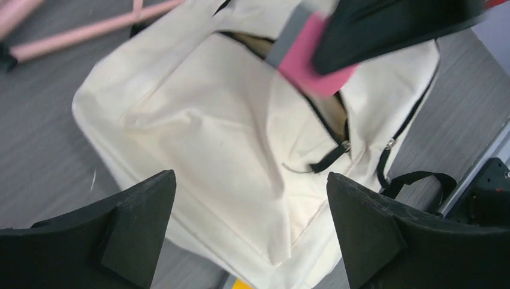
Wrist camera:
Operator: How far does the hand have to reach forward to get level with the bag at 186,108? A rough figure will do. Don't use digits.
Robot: eleven centimetres
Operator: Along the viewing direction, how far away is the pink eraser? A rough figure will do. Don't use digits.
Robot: seventeen centimetres
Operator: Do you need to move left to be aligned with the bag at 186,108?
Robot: yep
